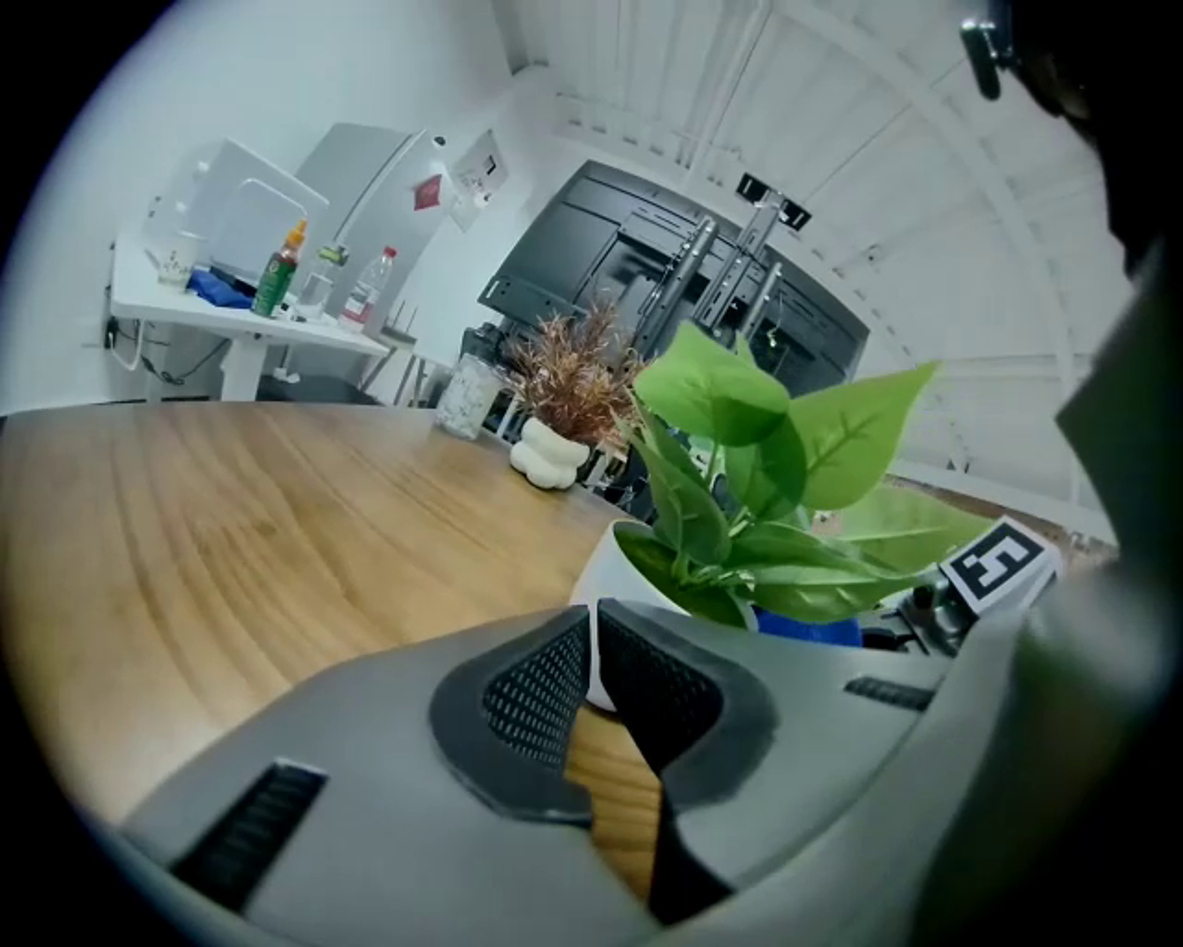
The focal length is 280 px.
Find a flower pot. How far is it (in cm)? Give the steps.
Position in the image: (548, 459)
Edges: (518, 443), (575, 474)
Apparent span = √((575 − 518)² + (474 − 443)²) = 65 px
Actual span ≈ 9.7 cm
Depth = focal length × actual span ÷ apparent span = 280 × 9.7 ÷ 65 = 41.8 cm
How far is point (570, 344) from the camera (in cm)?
35.7
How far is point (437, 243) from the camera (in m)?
1.445
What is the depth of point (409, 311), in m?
1.602
